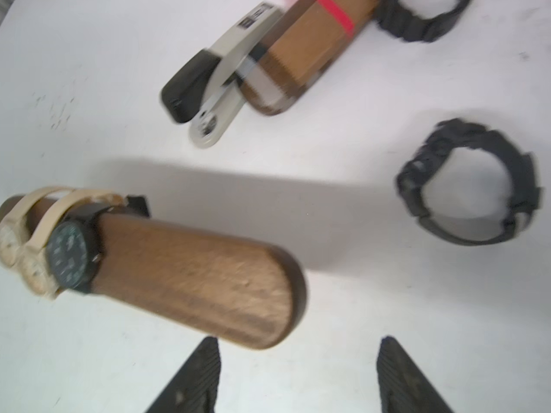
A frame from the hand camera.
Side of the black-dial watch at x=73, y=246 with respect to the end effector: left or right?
left
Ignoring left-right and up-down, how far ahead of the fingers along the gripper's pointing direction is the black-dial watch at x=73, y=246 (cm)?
8.5 cm
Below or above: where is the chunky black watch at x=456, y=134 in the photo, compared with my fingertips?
above
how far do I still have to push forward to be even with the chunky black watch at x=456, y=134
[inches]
4.5 in
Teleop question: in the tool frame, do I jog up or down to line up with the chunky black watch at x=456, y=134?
up
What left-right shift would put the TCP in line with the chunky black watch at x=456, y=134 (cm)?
10.0 cm to the right
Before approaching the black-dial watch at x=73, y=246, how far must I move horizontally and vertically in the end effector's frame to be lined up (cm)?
14.0 cm to the left, 2.5 cm down
